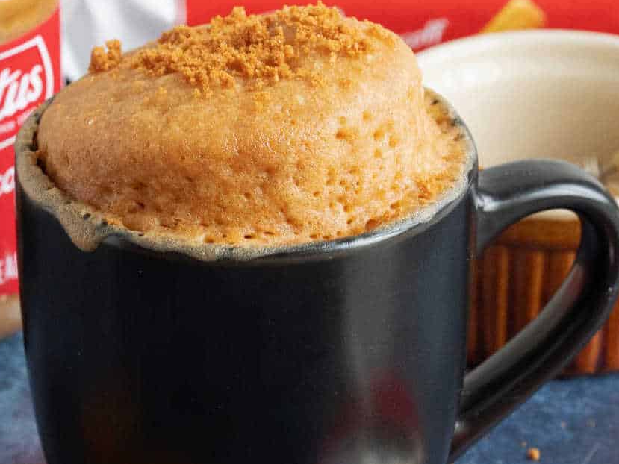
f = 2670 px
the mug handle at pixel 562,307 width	3 centimetres
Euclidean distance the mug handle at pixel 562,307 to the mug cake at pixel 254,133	9 centimetres
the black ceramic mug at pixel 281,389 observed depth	51 centimetres
